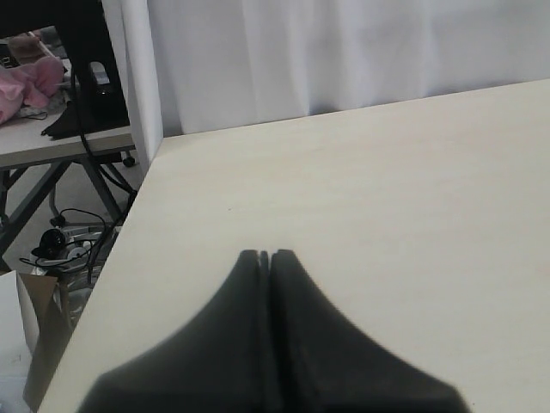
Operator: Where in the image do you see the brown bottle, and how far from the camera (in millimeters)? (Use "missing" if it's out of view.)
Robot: missing
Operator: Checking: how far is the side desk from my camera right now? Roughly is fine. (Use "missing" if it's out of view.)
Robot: The camera is 783 mm from the side desk.
